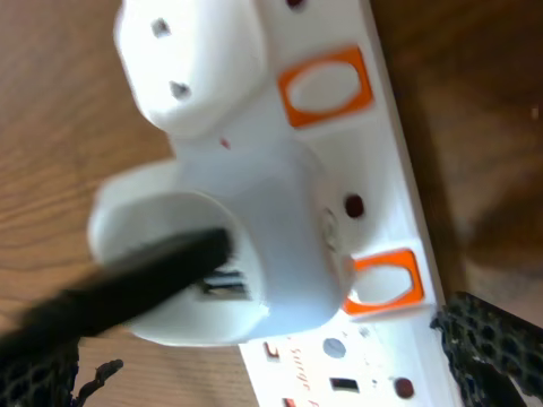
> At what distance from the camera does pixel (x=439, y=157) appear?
11.0cm
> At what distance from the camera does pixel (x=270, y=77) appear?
9.7cm
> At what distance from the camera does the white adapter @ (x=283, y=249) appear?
7.5cm
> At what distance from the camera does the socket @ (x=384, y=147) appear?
9.7cm
